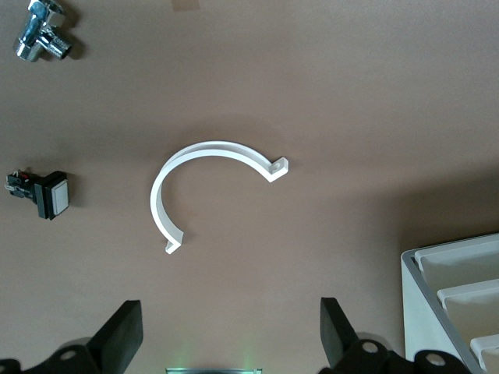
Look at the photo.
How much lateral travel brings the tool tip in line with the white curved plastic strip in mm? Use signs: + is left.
-31
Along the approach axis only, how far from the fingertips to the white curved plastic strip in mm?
184
